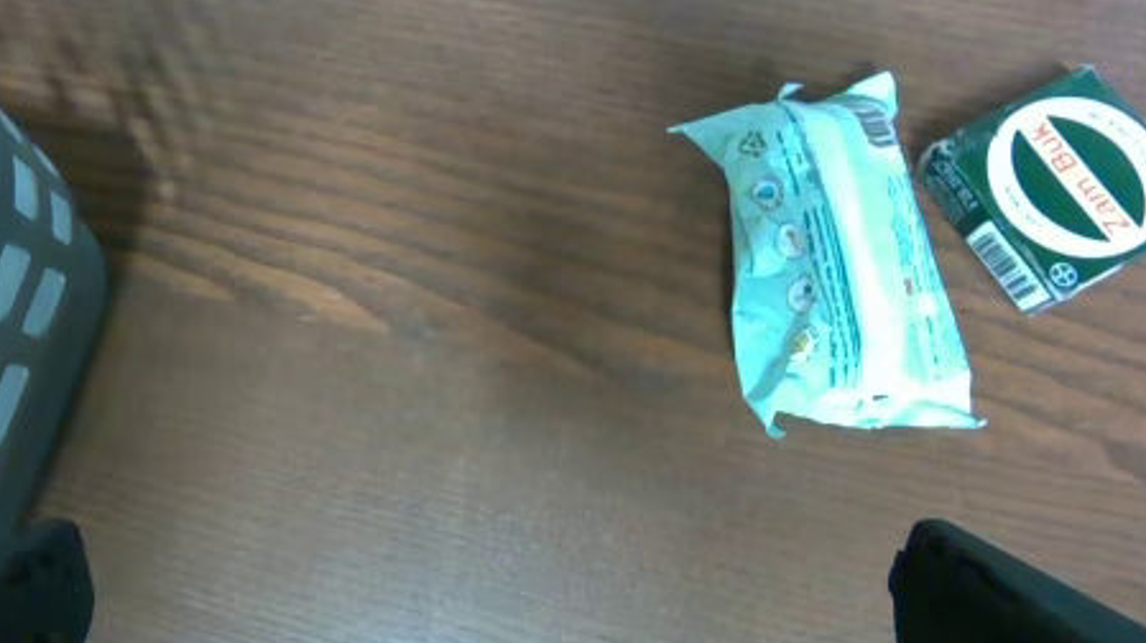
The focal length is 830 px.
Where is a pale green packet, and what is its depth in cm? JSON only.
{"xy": [851, 361], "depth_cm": 24.7}
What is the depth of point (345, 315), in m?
0.303
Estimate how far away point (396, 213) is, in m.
0.313
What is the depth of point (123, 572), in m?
0.284
